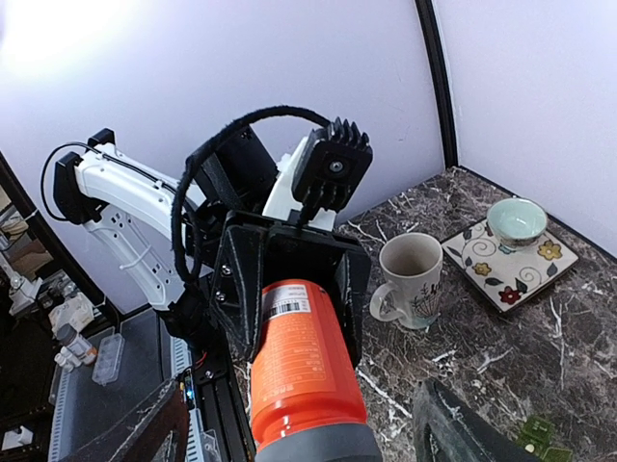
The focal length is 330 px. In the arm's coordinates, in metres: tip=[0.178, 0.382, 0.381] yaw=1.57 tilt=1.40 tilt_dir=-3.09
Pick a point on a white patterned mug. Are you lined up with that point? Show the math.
White patterned mug: at (410, 257)
Spot straight below the gripper: (320, 424)
Offset right in the image ≈ 0.095 m
Offset up in the image ≈ 0.326 m
Image right, in the arm's axes = (cos(yaw), sin(yaw)) = (cos(1.57), sin(1.57)) = (0.001, 1.000)
Image up, in the arm's axes = (-sin(yaw), cos(yaw)) = (-1.000, 0.001)
Move = offset right × image right + offset up × image up = 0.095 × (0.001, 1.000) + 0.326 × (-1.000, 0.001) = (-0.326, 0.095) m
Target = tip + move = (0.178, 0.382) + (-0.326, 0.095) = (-0.148, 0.477) m
Length of the move = √((-0.326)² + 0.095²) = 0.340 m
Lined up (within 0.02 m)? 0.340 ≥ 0.02, so no
